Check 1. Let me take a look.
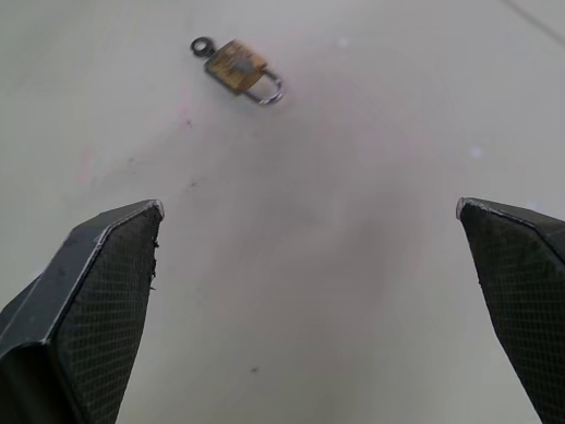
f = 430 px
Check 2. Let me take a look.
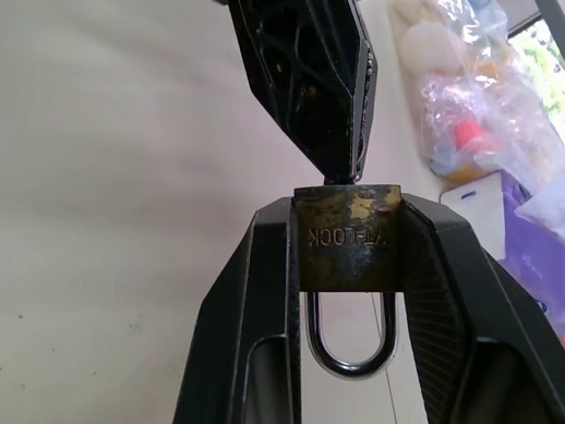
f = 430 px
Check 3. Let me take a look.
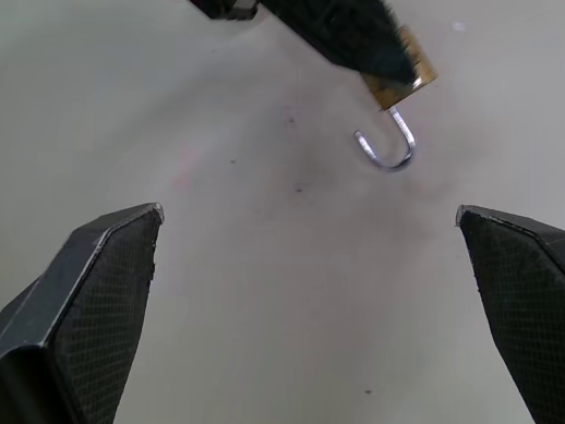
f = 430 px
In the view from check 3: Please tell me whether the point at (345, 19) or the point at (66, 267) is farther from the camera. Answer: point at (345, 19)
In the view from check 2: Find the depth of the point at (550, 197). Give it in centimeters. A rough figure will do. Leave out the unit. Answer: 39
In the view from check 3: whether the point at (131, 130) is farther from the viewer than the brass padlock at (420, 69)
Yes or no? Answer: yes
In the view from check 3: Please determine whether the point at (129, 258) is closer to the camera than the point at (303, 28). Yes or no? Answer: yes
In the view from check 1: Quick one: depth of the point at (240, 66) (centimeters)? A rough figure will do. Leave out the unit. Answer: 21
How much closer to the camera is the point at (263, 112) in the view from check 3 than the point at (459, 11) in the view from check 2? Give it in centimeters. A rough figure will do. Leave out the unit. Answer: 30
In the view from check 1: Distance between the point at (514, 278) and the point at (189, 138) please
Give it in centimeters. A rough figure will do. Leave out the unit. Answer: 16
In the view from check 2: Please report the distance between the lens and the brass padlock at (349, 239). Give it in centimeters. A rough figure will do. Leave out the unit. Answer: 9
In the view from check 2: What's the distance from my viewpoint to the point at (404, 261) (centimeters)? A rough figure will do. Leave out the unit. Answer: 9
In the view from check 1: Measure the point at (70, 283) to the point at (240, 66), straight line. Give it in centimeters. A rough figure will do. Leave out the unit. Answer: 17
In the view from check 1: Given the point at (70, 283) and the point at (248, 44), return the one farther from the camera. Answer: point at (248, 44)
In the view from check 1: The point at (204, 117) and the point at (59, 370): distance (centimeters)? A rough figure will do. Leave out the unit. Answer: 17
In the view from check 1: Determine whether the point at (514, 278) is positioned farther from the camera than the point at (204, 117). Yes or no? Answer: no
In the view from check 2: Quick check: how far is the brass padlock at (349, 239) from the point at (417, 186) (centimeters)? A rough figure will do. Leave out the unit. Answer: 35
